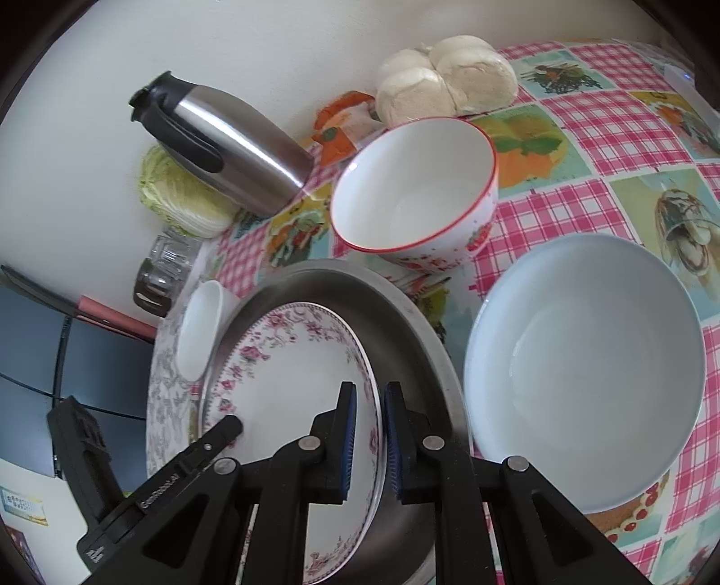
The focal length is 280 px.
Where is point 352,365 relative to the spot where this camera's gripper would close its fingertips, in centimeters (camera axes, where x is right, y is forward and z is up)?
(-0.8, 1.7, 1.1)

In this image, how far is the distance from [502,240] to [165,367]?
24.43 inches

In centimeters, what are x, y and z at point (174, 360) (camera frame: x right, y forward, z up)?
(-37.3, 44.3, -8.4)

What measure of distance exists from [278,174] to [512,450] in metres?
0.376

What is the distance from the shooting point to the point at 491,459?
0.291 feet

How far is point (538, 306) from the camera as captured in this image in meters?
0.112

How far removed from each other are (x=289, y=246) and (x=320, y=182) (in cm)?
9.4

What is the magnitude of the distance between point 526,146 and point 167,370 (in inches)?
26.18

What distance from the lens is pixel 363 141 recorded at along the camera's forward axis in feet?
0.875

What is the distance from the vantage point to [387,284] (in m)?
0.134

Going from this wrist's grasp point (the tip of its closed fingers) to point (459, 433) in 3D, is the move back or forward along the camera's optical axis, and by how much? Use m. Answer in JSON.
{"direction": "back", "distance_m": 0.034}

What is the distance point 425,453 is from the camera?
2.81 inches

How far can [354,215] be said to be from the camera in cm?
18.6

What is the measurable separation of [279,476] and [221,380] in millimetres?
177

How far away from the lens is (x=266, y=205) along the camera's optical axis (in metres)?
0.348

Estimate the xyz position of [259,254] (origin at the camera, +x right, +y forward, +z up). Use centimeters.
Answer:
(-13.9, 34.0, 8.3)

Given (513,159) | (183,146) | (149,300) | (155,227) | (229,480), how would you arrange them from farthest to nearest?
(155,227)
(149,300)
(183,146)
(513,159)
(229,480)

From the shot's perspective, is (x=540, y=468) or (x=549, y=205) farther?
(x=549, y=205)

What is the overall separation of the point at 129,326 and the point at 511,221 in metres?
1.724

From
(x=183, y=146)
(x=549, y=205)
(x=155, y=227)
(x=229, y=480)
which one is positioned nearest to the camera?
(x=229, y=480)

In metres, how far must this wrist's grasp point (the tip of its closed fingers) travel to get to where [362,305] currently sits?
0.044

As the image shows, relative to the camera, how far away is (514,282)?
0.107 m

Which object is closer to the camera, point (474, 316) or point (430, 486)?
point (430, 486)

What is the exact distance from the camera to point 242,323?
208mm

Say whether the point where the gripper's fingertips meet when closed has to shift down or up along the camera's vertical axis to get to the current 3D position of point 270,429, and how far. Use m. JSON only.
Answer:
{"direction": "down", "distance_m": 0.044}

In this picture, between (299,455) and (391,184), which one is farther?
(391,184)

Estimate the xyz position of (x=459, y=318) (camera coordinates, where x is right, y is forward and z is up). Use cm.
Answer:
(6.0, 17.0, -0.1)
